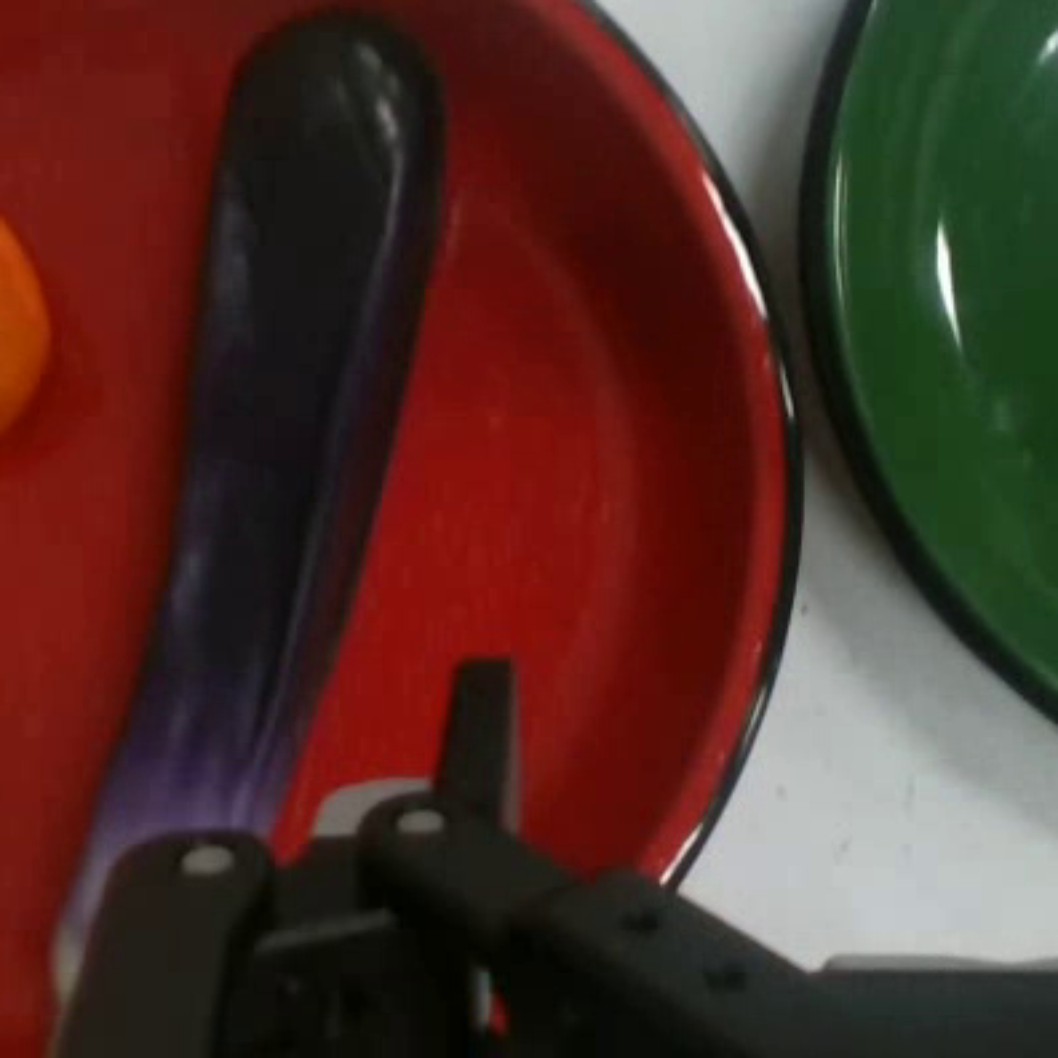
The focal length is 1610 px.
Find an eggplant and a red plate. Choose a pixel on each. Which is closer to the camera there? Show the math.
Eggplant: at (324, 201), depth ≈ 28.0 cm
Red plate: at (28, 9), depth ≈ 32.0 cm
Depths: 28.0 < 32.0
Closer: eggplant
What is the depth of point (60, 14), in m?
0.321
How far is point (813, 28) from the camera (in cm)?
32.5
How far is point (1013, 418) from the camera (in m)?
0.313
